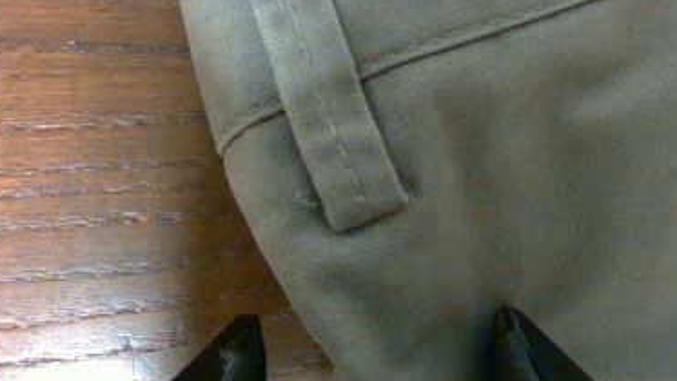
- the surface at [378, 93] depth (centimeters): 9.5
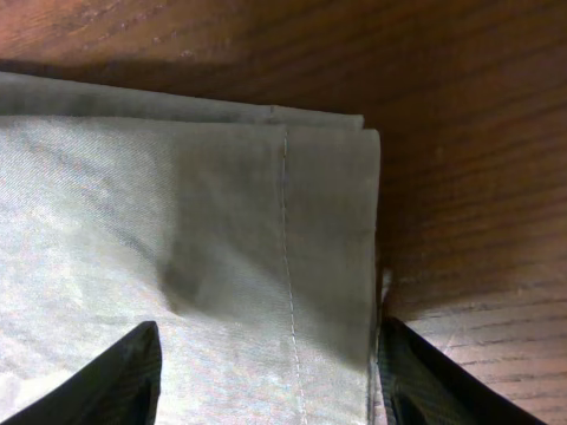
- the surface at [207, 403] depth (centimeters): 12.0
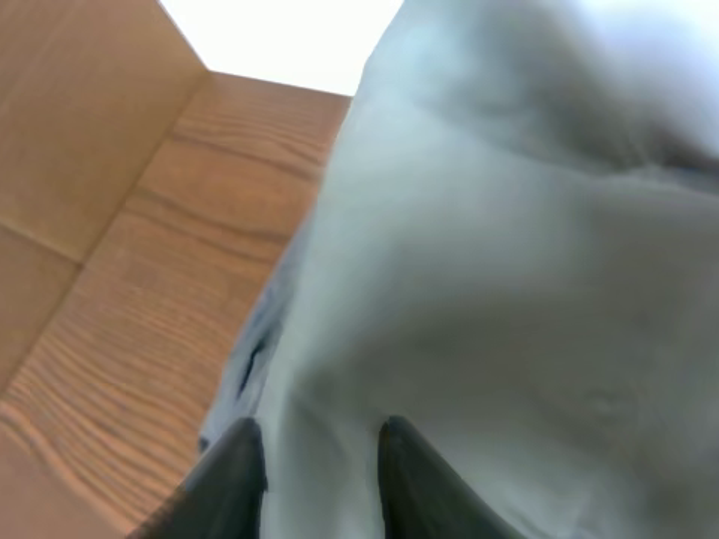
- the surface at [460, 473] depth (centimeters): 24.3
